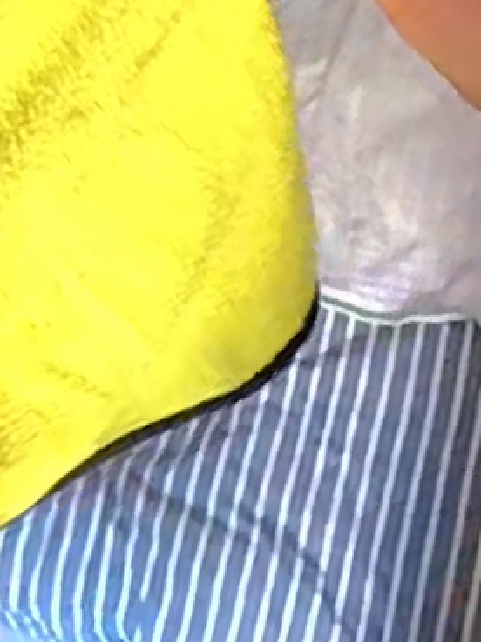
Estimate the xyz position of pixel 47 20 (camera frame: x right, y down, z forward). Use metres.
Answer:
(-0.052, -0.082, 0.306)

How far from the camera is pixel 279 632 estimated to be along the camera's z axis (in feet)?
3.098

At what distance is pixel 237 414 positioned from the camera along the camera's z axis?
0.993 meters

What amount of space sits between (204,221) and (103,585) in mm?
670

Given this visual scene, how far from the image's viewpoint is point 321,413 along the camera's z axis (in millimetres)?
993

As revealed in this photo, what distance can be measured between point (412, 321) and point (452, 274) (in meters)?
0.057

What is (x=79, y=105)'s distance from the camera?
0.303 m

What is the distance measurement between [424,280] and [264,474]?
0.754ft

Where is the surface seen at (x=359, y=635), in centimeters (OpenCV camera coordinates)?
(9.4, 25.1, 93.9)

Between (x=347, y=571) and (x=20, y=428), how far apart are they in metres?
0.640

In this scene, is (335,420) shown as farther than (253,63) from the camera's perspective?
Yes

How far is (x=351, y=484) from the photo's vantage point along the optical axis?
0.973m

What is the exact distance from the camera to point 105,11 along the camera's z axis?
0.302 metres

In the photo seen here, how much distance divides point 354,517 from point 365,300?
0.648ft

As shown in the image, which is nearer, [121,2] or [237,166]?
[121,2]

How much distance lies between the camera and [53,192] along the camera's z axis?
31.0 centimetres

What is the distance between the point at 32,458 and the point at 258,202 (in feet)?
0.350

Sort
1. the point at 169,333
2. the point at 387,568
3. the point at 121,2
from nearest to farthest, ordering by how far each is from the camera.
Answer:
the point at 121,2 < the point at 169,333 < the point at 387,568

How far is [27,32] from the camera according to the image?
30.7 centimetres

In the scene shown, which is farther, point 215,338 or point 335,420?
point 335,420

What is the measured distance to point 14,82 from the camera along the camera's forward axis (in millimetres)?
311

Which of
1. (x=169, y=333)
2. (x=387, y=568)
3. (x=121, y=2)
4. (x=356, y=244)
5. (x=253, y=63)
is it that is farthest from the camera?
(x=356, y=244)

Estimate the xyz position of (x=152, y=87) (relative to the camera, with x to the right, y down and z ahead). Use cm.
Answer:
(-2.5, -6.6, 32.4)
